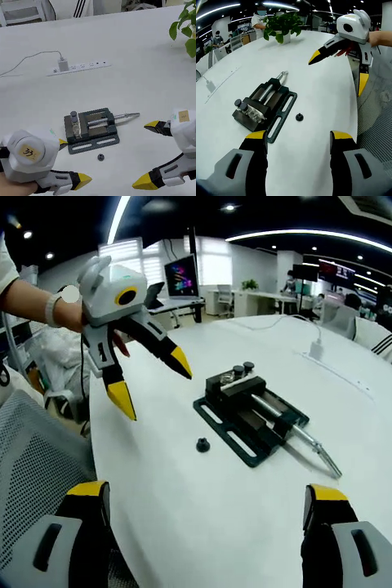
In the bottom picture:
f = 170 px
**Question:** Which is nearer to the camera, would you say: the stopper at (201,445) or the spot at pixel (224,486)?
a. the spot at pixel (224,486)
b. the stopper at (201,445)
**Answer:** a

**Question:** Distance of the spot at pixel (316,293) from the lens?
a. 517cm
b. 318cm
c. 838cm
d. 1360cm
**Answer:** b

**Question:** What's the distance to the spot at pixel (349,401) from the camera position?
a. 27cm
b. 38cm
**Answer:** a

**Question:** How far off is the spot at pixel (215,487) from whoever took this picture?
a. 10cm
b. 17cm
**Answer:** b

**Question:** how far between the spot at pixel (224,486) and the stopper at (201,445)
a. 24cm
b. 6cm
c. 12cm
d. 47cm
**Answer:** b

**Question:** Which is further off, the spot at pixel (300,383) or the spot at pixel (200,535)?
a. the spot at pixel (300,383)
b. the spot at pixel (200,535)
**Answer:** a

